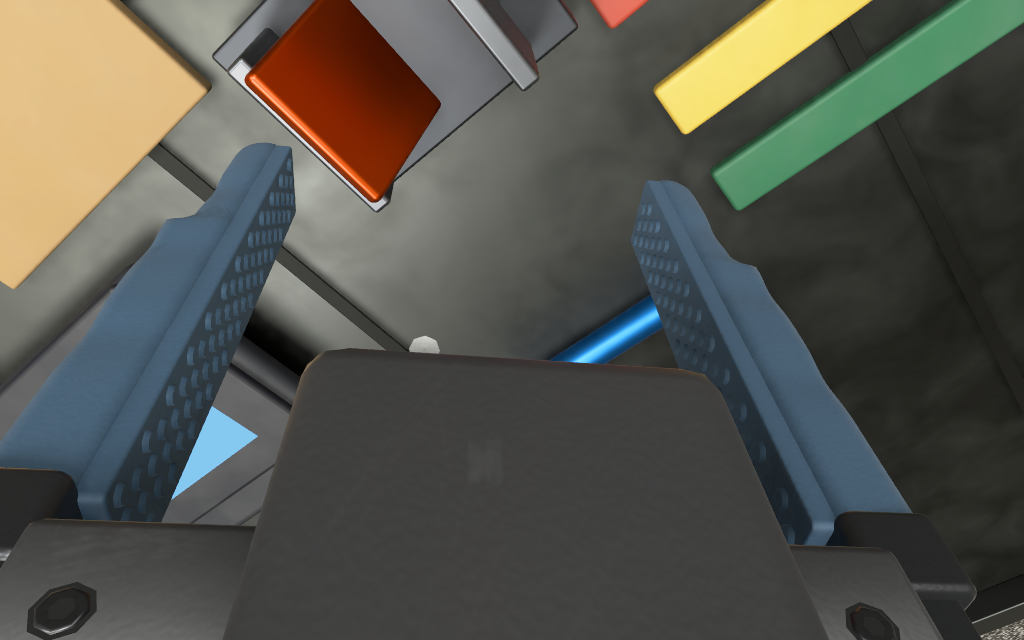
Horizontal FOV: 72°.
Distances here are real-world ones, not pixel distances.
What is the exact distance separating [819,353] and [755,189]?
0.492ft

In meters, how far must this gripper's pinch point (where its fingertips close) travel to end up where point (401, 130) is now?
0.17

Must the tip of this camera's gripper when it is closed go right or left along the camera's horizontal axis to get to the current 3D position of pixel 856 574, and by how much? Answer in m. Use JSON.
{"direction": "right", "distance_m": 0.042}

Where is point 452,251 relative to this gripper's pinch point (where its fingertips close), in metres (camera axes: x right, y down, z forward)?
(-0.026, -0.011, 0.252)

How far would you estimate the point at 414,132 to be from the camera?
12.79 inches

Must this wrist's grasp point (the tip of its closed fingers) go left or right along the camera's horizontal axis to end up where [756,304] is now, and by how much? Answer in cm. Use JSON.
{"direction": "right", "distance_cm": 5.3}

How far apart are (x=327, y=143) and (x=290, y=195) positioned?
0.477 feet

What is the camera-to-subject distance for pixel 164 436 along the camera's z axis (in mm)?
90

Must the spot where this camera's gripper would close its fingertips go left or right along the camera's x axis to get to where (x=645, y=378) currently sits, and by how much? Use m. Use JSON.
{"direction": "right", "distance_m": 0.020}

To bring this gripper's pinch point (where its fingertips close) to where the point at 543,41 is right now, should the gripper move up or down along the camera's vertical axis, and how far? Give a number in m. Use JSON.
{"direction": "up", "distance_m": 0.101}

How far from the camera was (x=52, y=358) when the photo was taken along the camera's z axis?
1.308 ft

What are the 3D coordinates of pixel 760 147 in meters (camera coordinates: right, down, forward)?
(0.135, -0.094, 0.380)

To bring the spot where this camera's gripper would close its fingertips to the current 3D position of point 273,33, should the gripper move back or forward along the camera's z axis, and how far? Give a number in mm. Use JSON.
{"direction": "forward", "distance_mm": 148}

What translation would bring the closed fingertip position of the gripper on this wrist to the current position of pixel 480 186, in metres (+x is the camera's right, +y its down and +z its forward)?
(-0.008, -0.046, 0.228)

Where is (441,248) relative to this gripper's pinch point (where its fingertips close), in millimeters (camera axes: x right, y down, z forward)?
(-32, -13, 250)

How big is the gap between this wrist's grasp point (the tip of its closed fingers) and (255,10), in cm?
21.0

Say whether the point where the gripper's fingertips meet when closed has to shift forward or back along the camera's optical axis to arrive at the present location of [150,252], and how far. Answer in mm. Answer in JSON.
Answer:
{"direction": "back", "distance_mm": 51}

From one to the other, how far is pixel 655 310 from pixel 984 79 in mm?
212

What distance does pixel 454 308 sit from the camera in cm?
44.2

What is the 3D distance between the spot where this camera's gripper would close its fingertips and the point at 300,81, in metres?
0.16
